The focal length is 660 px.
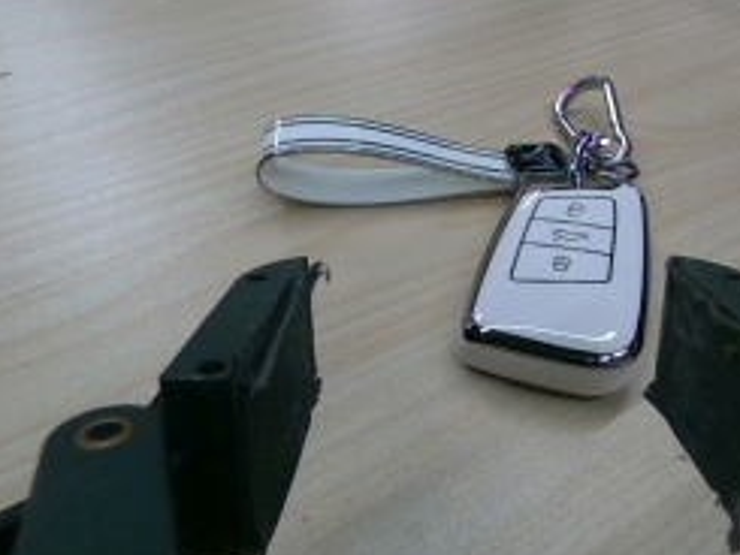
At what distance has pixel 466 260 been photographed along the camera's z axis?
17.6 cm

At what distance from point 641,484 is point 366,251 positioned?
90 mm

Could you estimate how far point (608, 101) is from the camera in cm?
21.7

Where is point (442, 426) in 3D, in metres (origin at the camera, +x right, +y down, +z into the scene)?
(0.016, 0.032, 0.141)

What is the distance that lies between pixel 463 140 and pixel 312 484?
0.420 ft

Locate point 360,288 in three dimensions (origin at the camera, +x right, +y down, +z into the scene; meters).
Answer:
(-0.002, 0.003, 0.170)

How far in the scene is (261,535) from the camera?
0.075 metres

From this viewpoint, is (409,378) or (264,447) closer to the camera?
(264,447)

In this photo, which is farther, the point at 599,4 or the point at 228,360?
the point at 599,4

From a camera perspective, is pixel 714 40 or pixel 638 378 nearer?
pixel 638 378

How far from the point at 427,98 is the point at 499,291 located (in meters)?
0.113

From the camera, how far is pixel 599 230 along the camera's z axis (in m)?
0.157

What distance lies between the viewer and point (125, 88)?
0.794ft

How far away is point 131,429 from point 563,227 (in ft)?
0.386

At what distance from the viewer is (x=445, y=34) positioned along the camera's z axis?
273 mm

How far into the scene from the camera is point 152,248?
7.17 inches

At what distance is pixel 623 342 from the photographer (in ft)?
0.443
